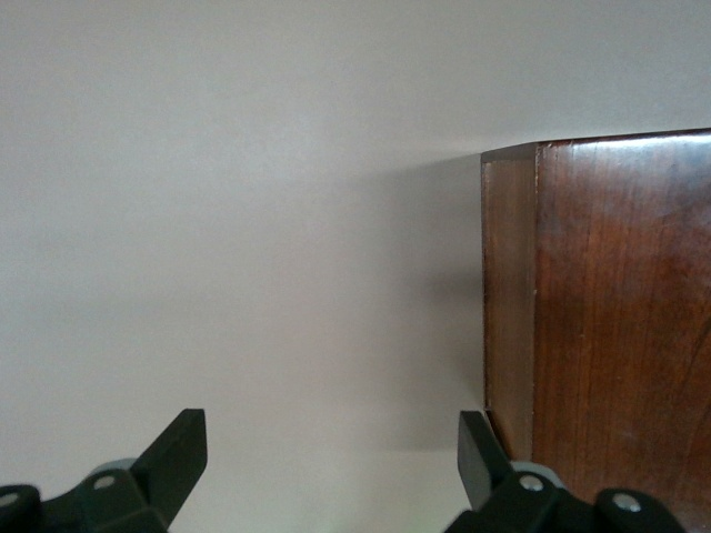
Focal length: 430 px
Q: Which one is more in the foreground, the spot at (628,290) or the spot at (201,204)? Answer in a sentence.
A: Of the spot at (628,290) and the spot at (201,204), nearest the camera position is the spot at (628,290).
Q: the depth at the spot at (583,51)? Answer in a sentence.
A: In this image, the depth of the spot at (583,51) is roughly 481 mm.
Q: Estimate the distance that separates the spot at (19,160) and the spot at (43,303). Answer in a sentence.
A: Taking depth into account, the spot at (19,160) and the spot at (43,303) are 198 mm apart.
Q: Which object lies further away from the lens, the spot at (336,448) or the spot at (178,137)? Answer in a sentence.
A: Of the spot at (336,448) and the spot at (178,137), the one sitting further away is the spot at (336,448).
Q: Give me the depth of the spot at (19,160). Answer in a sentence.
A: The z-distance from the camera to the spot at (19,160) is 564 mm.
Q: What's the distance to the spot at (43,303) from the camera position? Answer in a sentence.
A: Seen from the camera, the spot at (43,303) lies at a depth of 608 mm.
